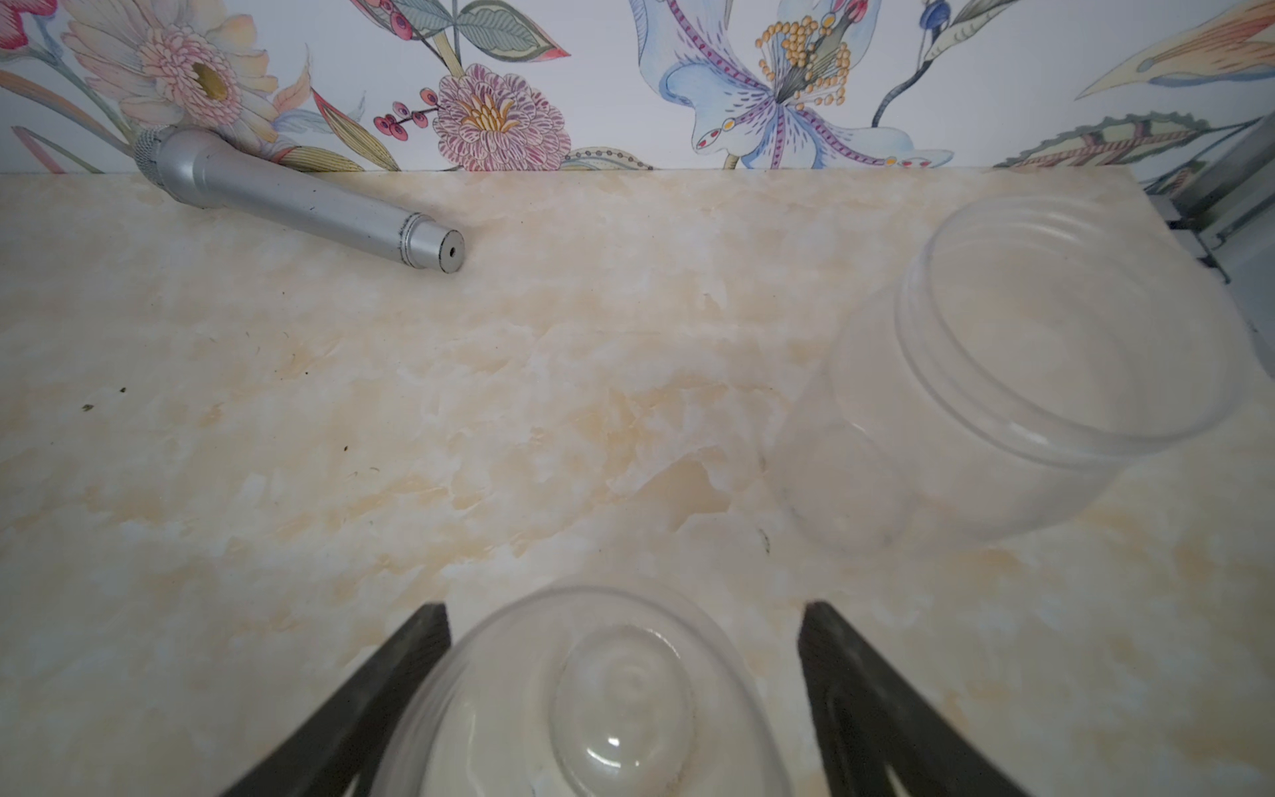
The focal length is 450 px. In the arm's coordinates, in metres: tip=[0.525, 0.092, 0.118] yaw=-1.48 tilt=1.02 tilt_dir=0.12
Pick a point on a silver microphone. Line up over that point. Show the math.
Silver microphone: at (188, 161)
Spot straight below the gripper: (637, 655)
Gap right in the image ~ -0.282 m
Gap up in the image ~ 0.251 m
Image right, in the arm's axes = (cos(yaw), sin(yaw)) = (cos(-1.48), sin(-1.48)) = (0.091, -0.996)
Image up, in the arm's axes = (-sin(yaw), cos(yaw)) = (0.996, 0.091)
Move = gap right * image right + gap up * image up = -0.282 * (0.091, -0.996) + 0.251 * (0.996, 0.091) = (0.224, 0.304) m
Target = tip + move = (0.525, 0.092) + (0.224, 0.304) = (0.749, 0.396) m
Length of the move = sqrt(0.224**2 + 0.304**2) = 0.378 m
Already lined up (within 0.02 m)? 0.378 >= 0.02, so no
